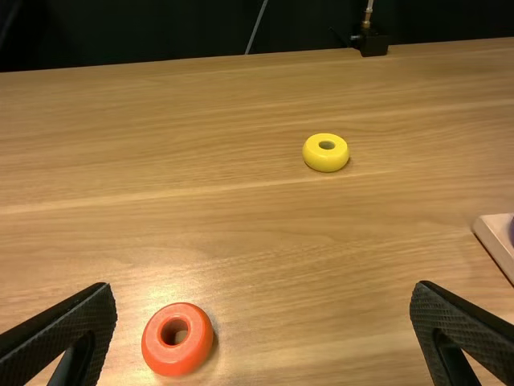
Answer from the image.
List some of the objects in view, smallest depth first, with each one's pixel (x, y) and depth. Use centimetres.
1. red ring: [184, 358], 17.8 cm
2. wooden board: [493, 231], 23.9 cm
3. wooden board: [302, 200], 29.6 cm
4. yellow ring: [322, 152], 31.8 cm

